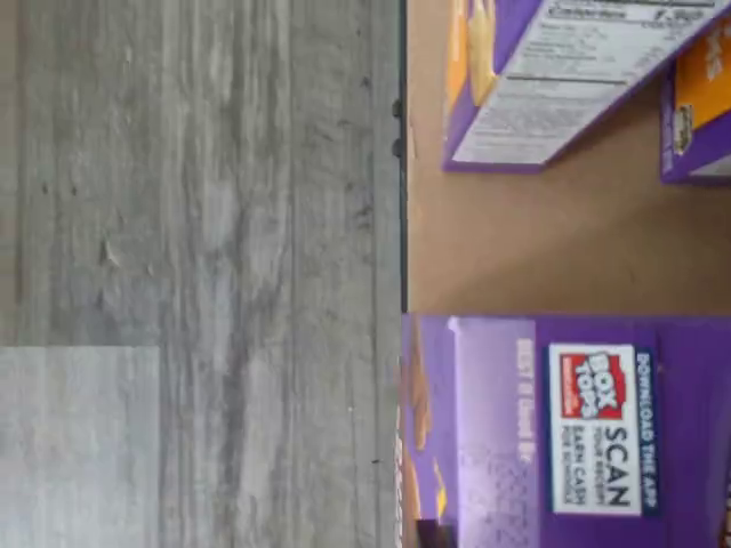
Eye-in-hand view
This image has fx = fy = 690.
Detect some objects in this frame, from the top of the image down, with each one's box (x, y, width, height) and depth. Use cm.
purple snack box: [443, 0, 287, 172], 20.6 cm
purple snack box: [661, 17, 70, 168], 29.9 cm

